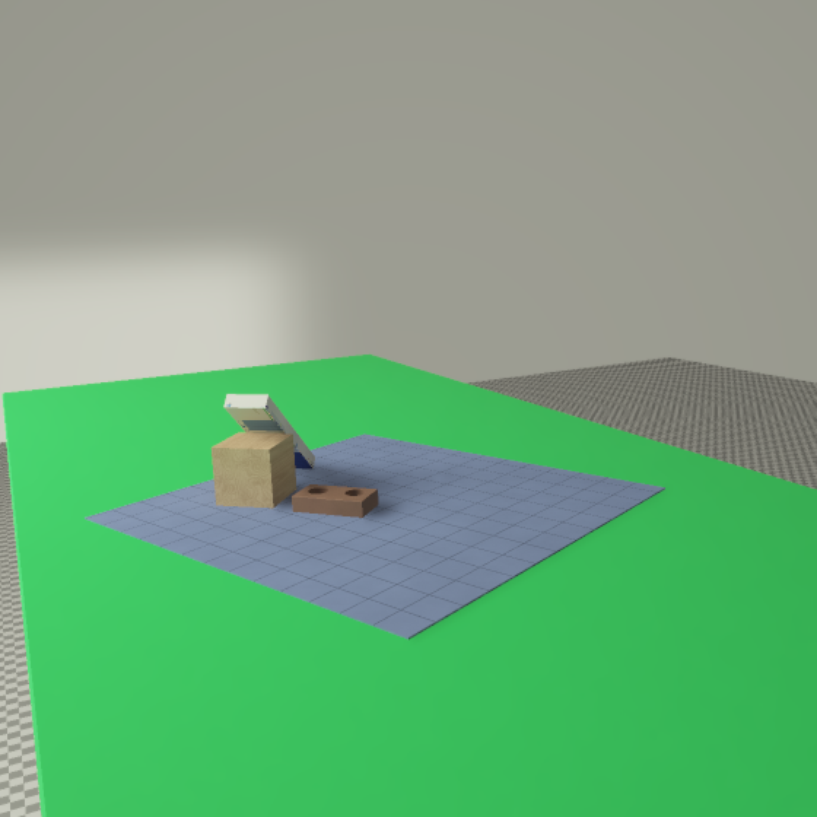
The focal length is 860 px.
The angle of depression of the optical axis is 12 deg.
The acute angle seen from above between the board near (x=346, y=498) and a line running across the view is 20 deg.
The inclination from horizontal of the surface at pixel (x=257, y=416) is 39 deg.
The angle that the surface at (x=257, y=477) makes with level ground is 90 deg.
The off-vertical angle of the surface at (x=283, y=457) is 0 deg.
